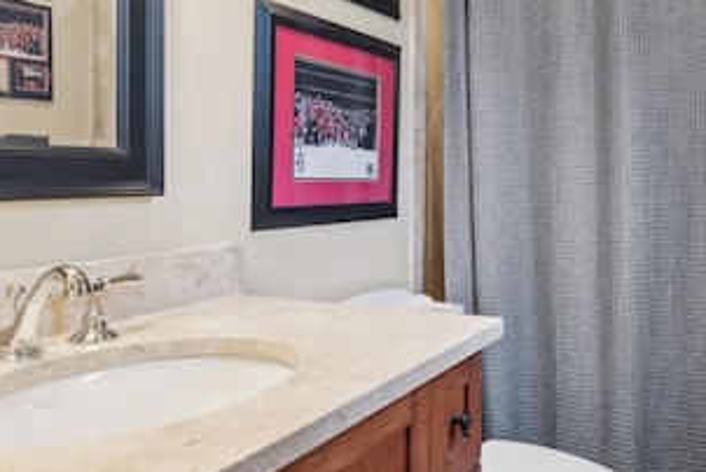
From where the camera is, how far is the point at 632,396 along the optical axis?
5.32 ft

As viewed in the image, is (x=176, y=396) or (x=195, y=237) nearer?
(x=176, y=396)

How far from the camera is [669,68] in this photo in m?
1.54

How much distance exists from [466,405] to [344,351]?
0.74 feet

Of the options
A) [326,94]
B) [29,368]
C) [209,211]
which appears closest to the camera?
[29,368]

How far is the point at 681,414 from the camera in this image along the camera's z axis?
5.21ft

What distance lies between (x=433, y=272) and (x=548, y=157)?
0.55 metres

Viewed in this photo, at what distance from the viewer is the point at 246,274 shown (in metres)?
1.40

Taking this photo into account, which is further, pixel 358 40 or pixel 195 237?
pixel 358 40

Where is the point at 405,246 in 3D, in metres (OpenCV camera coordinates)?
(0.16, 0.02, 1.90)

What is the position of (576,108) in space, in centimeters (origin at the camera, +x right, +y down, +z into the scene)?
(61, -34, 167)

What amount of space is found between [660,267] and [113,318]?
1251 mm

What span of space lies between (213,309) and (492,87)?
103cm

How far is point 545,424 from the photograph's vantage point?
1806mm

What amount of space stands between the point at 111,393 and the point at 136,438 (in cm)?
36

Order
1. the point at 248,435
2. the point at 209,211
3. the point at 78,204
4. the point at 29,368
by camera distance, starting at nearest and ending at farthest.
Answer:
the point at 248,435
the point at 29,368
the point at 78,204
the point at 209,211

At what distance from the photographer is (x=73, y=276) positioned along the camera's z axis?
95 centimetres

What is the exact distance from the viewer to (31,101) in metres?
1.03

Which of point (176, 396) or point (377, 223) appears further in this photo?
point (377, 223)

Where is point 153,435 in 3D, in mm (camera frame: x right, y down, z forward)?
(-175, 178, 646)

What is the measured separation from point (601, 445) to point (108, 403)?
127 centimetres

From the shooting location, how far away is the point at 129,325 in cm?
110

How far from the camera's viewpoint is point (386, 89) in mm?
1760
